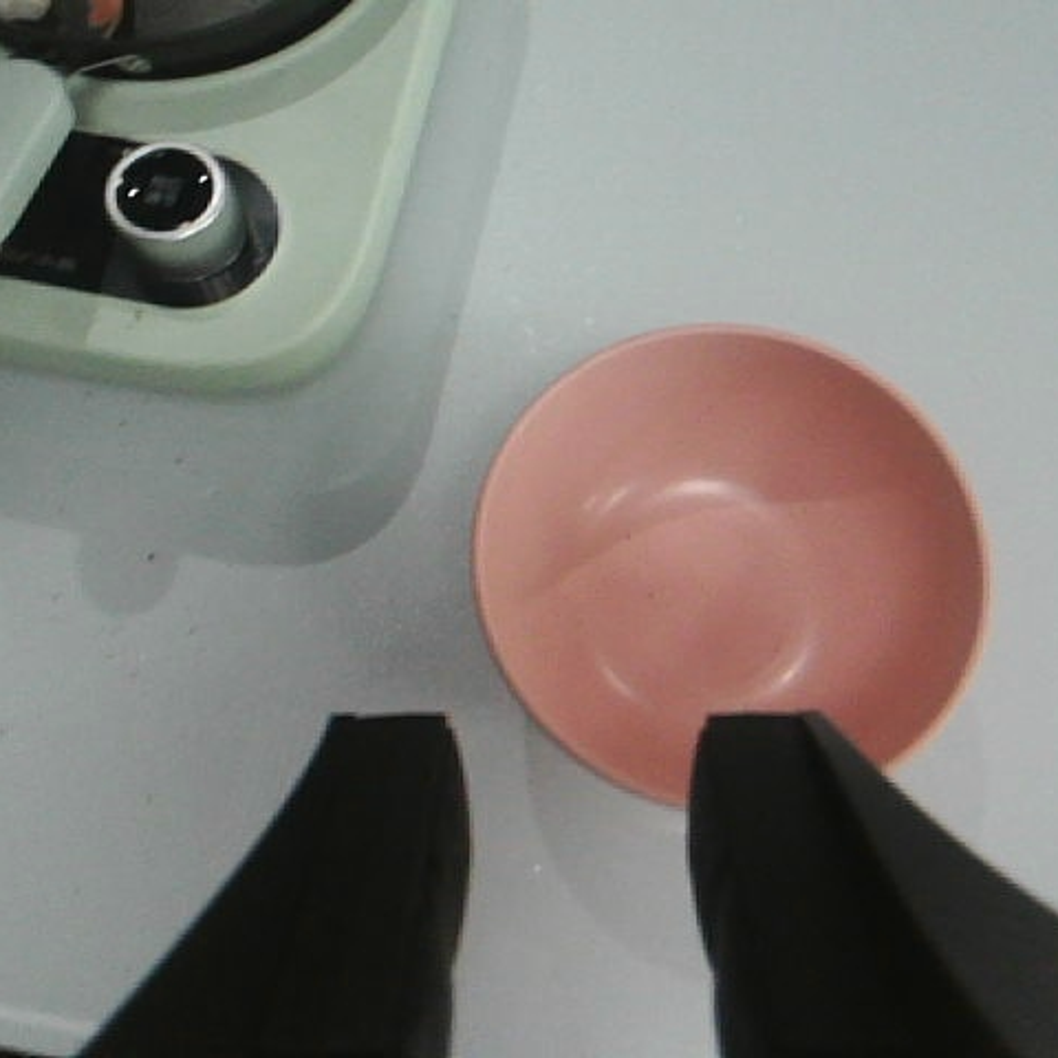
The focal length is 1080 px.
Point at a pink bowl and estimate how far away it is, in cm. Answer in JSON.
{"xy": [728, 527], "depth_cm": 33.7}
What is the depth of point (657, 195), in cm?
38.9
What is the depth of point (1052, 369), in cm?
36.9
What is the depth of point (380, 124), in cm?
32.4
